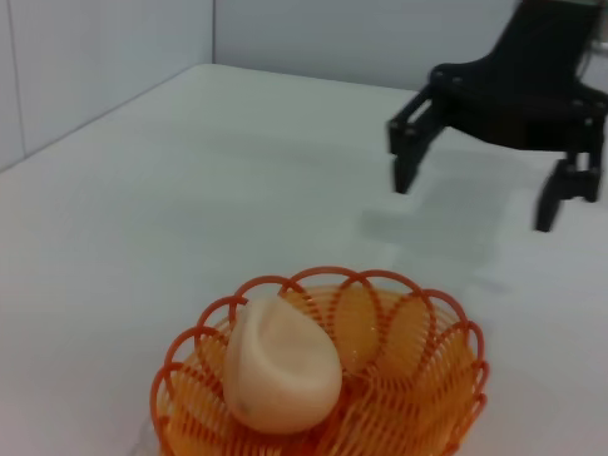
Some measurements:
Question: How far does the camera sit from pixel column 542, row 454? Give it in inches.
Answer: 14.7

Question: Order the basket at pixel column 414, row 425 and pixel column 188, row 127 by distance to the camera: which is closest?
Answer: basket at pixel column 414, row 425

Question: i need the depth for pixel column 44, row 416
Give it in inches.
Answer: 14.4

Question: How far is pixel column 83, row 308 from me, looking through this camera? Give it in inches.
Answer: 17.7

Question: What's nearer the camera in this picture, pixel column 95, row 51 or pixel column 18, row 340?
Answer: pixel column 18, row 340

